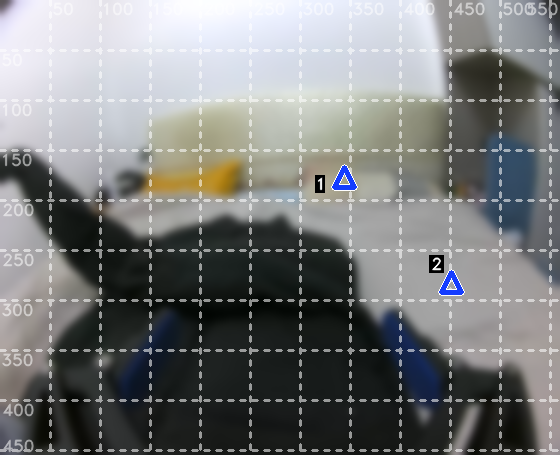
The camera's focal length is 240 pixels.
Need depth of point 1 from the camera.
From where the picture was taken, point 1 is about 981 millimeters away.
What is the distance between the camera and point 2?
From the lens, point 2 is about 403 millimeters away.
